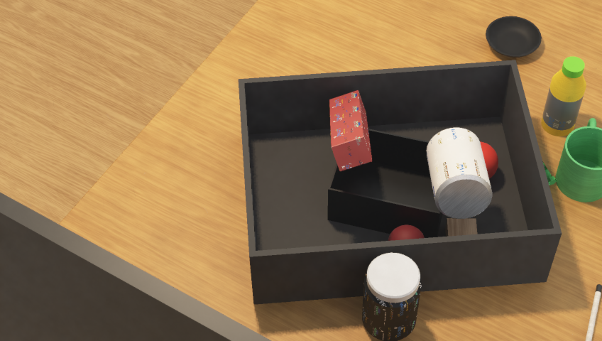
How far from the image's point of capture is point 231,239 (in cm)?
155.9

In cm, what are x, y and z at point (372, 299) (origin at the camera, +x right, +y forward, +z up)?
(8.9, 138.9, -16.2)

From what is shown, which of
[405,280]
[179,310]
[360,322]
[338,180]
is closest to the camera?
[179,310]

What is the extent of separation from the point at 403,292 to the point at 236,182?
1.172 ft

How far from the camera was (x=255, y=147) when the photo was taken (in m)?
1.653

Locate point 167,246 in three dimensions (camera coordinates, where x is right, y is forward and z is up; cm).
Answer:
(-18.8, 155.4, -10.6)

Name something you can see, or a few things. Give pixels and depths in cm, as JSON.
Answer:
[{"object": "jar", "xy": [391, 297], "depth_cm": 136.9}, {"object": "mug", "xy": [586, 154], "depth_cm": 162.0}]

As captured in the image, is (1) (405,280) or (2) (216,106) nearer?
(1) (405,280)

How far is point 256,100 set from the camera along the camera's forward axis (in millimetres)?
1607

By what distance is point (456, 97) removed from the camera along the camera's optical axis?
5.375 feet

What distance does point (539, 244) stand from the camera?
56.40 inches

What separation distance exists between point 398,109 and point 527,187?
0.754ft

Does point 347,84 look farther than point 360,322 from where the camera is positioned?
Yes

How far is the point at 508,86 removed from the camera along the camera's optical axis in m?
1.613

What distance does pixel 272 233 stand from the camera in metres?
1.561

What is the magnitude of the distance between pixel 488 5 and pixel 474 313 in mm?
584

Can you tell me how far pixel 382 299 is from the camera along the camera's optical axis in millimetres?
1378

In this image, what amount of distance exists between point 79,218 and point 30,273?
345 millimetres
